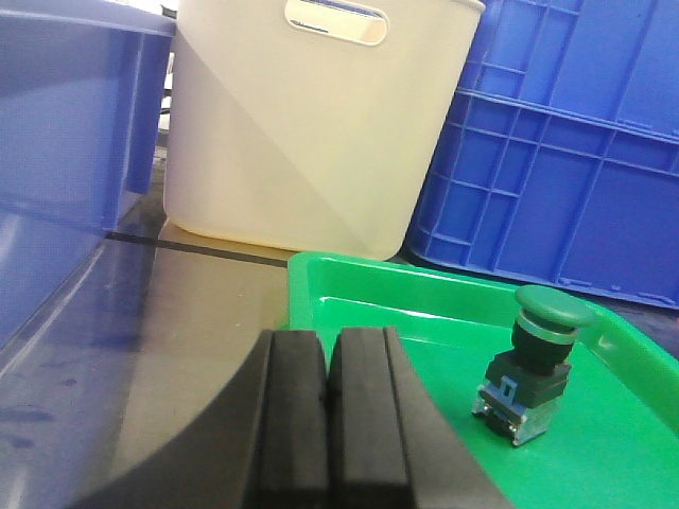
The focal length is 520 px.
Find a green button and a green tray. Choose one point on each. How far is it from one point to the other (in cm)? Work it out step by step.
Green button: pixel (536, 362), depth ~ 26.1 cm
Green tray: pixel (350, 287), depth ~ 38.6 cm
Offset in the image plane ~ 8.9 cm
Depth offset = 38.6 - 26.1 = 12.5 cm
Distance = sqrt(offset in the image plane**2 + depth offset**2) = sqrt(8.9**2 + 12.5**2) = 15.3 cm
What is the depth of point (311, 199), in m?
0.438
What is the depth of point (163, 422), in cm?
23.5
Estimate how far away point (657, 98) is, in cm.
46.7
